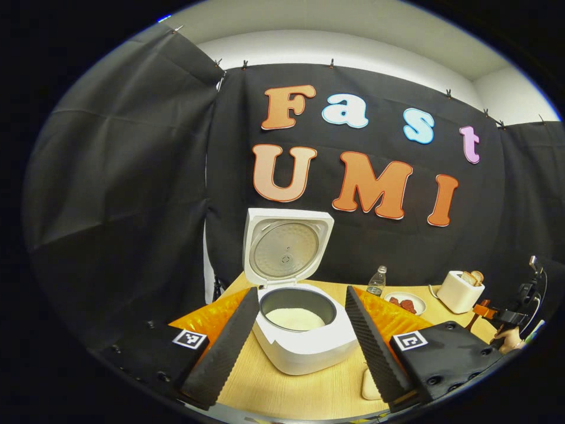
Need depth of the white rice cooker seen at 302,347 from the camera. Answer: 0.256 m
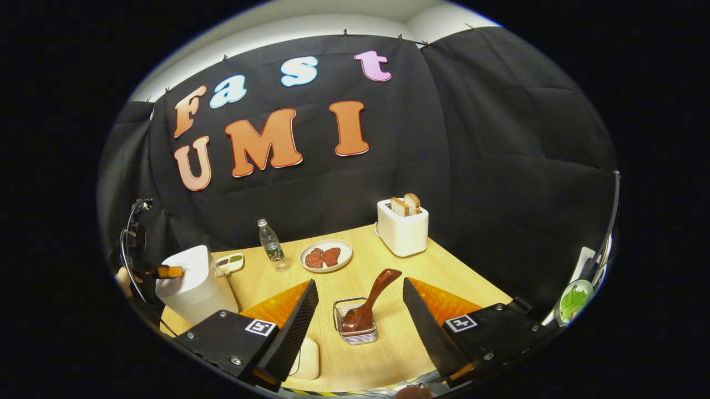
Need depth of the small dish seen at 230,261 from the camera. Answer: 0.607 m
